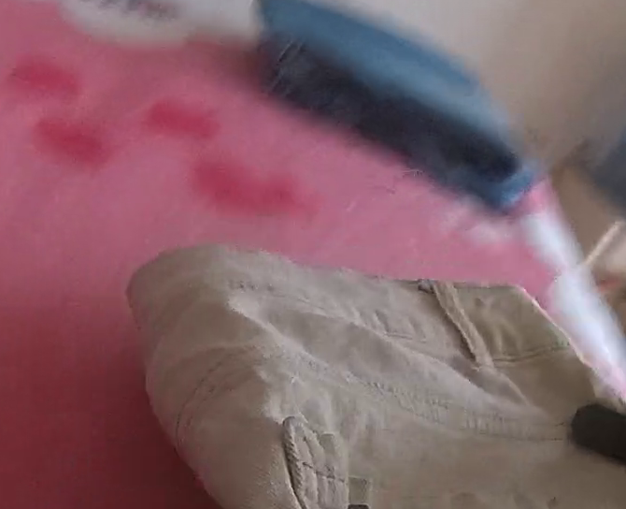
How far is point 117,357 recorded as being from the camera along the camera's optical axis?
241 millimetres

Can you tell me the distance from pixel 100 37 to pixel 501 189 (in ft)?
1.019

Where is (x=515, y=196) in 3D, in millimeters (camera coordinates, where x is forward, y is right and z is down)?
(516, 153, -47)

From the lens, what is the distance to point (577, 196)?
1428 mm

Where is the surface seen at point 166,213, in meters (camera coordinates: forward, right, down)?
(0.327, -0.069, -0.020)

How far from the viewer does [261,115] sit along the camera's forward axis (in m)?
0.462

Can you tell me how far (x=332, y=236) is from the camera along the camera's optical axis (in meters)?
0.376

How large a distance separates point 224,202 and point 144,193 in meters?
0.043

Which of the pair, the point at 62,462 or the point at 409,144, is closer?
the point at 62,462

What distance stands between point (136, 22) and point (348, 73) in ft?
0.570

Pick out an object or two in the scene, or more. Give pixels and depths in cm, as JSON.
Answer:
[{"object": "folded blue garment", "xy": [385, 105], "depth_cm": 48.5}]

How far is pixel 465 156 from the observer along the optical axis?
502 millimetres

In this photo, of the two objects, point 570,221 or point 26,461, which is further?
point 570,221

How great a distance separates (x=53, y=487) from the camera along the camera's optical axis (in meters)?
0.187

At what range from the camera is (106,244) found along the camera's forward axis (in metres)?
0.290

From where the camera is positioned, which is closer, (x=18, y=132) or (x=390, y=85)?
(x=18, y=132)

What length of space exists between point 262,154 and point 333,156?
6.3 cm

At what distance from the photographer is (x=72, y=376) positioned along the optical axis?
226mm
